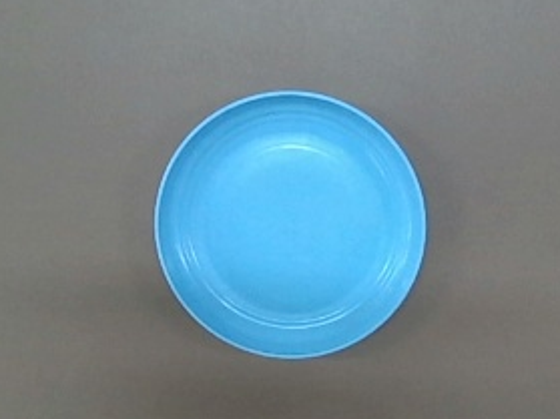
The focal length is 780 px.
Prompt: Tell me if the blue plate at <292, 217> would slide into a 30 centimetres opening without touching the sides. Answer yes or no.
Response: Yes.

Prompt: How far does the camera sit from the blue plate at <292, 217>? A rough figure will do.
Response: The blue plate at <292, 217> sits 58 centimetres from the camera.

